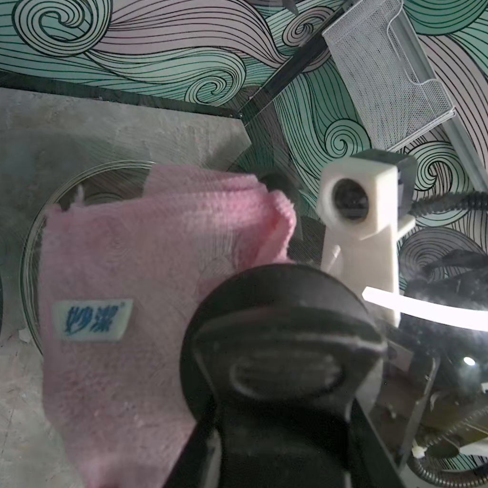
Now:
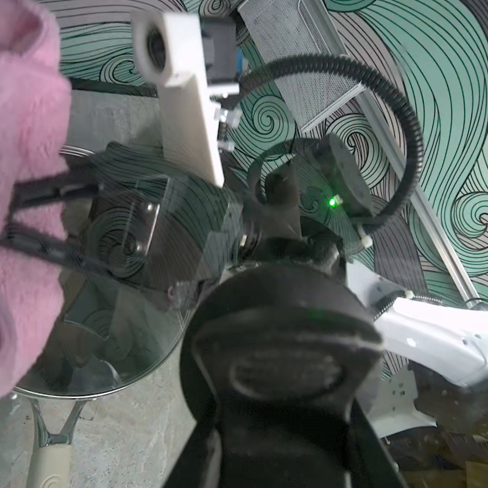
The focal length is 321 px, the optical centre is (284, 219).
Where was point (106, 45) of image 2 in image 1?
[195, 67]
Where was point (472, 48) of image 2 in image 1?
out of view
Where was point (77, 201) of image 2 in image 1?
moved
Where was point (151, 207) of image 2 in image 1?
moved
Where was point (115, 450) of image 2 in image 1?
hidden
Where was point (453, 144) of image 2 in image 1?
out of view
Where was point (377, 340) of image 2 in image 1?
on the gripper
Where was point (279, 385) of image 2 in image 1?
on the gripper
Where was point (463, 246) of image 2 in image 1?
out of view
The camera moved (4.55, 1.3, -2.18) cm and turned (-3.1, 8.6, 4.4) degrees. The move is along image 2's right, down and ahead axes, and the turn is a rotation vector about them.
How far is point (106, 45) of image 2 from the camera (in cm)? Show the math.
Match in image 1: (195, 67)
Lens distortion: small, but non-square pixels can throw off triangulation
Depth ≈ 60.9 cm
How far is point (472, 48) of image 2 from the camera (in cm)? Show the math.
Match in image 1: out of view, so can't triangulate
Depth ≈ 59.7 cm
